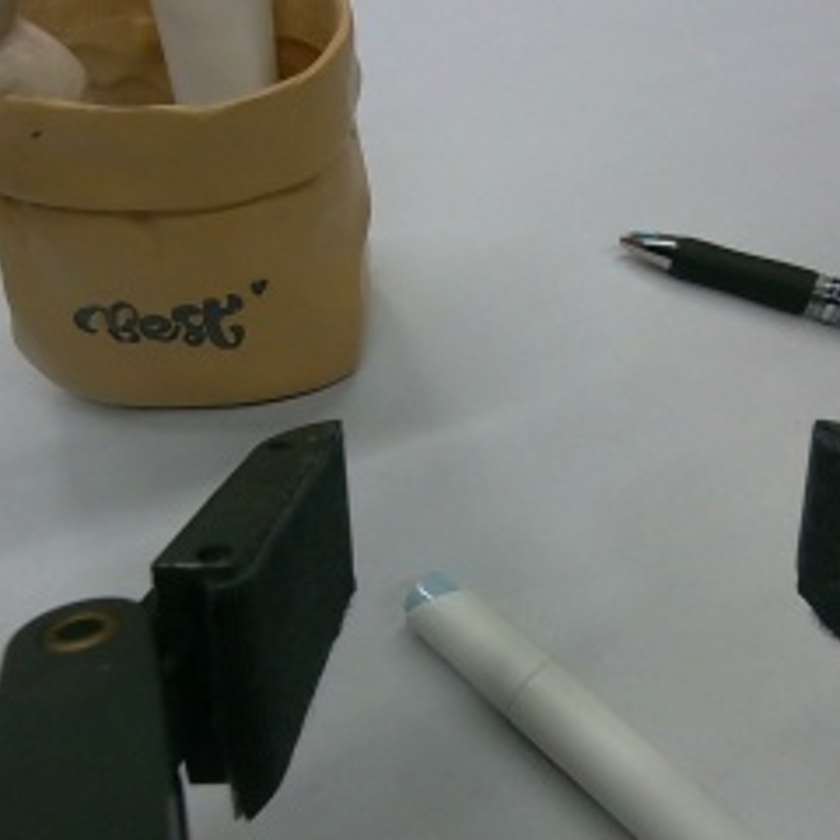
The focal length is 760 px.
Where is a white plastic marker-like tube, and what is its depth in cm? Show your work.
Location: (561, 719)
Endpoints: (546, 753), (592, 700)
Size in pixels = √((592 - 546)² + (753 - 700)²) = 70 px
Actual size ≈ 1.2 cm
Distance = focal length × actual size / size in pixels = 760 × 1.2 / 70 = 13.0 cm
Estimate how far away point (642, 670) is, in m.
0.149
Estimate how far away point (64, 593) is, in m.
0.153
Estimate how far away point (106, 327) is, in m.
0.153
